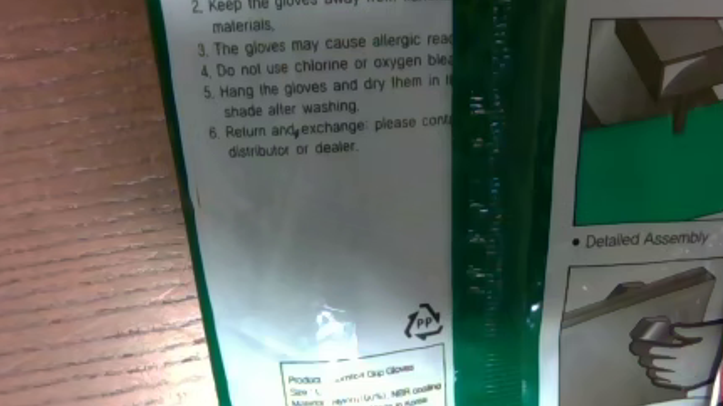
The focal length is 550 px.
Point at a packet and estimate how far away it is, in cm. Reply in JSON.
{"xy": [304, 44], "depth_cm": 9.2}
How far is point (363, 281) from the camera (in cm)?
10.7
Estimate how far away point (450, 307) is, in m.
0.112
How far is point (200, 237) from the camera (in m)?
0.103
